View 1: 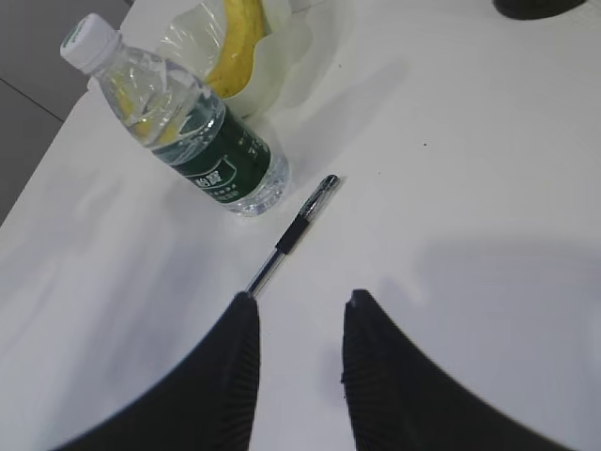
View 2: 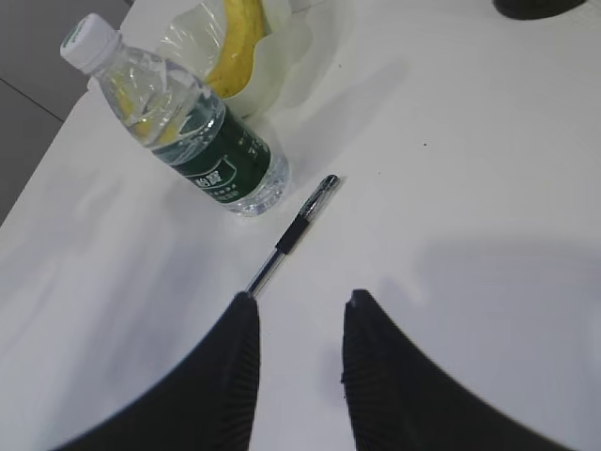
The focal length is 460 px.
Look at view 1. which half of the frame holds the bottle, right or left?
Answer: left
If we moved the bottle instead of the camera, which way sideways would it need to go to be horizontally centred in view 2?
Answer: right
